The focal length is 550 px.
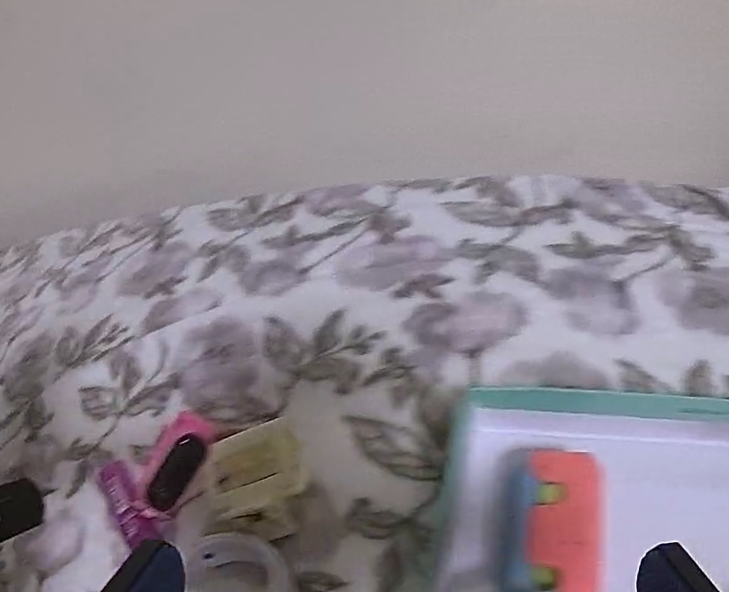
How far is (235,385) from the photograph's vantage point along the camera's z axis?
0.327m

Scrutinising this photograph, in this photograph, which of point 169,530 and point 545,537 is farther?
point 169,530

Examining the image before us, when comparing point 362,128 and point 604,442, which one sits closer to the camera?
point 604,442

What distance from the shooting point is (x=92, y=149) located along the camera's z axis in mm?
517

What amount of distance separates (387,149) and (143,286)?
0.231 metres

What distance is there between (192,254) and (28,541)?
0.261m

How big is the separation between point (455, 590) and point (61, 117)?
0.565 metres

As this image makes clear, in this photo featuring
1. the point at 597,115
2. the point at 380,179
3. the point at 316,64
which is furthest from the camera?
the point at 380,179

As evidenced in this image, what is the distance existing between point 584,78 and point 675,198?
11.2 centimetres

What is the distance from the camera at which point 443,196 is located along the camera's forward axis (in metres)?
0.416

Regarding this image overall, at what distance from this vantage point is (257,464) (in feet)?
0.828

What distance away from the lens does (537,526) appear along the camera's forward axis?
19.9cm

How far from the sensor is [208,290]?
0.407 meters

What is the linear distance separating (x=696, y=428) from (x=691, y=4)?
0.994 feet

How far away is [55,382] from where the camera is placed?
0.380 m

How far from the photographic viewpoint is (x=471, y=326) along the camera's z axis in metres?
0.314

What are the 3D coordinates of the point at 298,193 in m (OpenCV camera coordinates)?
(-0.057, -0.089, 0.469)

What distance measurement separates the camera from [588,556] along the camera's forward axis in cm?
18.4

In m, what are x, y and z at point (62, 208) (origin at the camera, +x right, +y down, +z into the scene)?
(-0.355, -0.115, 0.577)

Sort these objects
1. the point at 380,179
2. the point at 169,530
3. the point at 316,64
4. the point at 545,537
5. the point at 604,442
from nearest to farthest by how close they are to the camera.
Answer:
1. the point at 545,537
2. the point at 604,442
3. the point at 169,530
4. the point at 316,64
5. the point at 380,179

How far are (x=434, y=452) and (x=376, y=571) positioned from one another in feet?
0.217

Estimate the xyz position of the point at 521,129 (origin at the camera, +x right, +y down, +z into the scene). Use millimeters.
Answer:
(120, -134, 407)

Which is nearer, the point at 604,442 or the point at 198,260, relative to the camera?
the point at 604,442
